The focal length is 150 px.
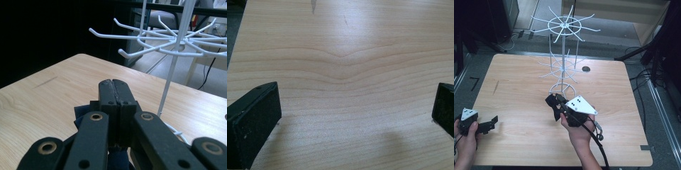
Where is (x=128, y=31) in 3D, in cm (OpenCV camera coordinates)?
(13.2, -49.8, 144.9)

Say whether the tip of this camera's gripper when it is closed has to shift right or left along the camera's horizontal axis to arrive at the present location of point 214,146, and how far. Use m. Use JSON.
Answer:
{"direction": "right", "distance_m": 0.037}

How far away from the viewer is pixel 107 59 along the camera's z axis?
4.928ft

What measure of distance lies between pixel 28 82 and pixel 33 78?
2.2 centimetres

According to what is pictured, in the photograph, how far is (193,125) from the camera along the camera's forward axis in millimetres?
353

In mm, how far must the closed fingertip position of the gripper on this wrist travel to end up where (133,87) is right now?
353

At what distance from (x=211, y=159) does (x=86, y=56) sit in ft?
2.00

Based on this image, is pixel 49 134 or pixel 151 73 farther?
pixel 151 73

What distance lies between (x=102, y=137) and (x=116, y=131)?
29 mm

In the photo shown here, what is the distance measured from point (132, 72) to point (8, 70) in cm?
93.5

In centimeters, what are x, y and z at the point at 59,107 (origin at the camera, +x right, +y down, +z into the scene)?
(-13.2, 5.4, 36.5)

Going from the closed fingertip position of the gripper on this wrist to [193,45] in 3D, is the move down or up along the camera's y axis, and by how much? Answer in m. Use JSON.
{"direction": "up", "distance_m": 0.045}

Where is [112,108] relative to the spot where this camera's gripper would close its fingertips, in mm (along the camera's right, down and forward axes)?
(1, 6, -32)

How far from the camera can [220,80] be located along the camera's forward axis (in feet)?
6.22

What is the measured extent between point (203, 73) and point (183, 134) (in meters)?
1.90

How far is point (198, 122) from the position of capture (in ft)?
1.19

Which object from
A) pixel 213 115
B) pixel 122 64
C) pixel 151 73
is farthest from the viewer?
pixel 151 73

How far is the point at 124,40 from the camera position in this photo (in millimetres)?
1502

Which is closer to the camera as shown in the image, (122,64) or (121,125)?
(121,125)

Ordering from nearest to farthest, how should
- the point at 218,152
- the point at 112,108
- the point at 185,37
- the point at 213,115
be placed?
the point at 218,152 → the point at 112,108 → the point at 185,37 → the point at 213,115

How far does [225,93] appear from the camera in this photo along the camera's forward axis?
1.67 m

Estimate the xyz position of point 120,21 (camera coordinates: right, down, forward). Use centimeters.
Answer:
(5.6, -54.7, 133.5)

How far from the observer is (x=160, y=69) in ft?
6.63

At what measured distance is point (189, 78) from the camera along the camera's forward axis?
1571 mm

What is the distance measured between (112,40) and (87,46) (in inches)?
11.12

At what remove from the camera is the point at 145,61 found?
2.21 meters
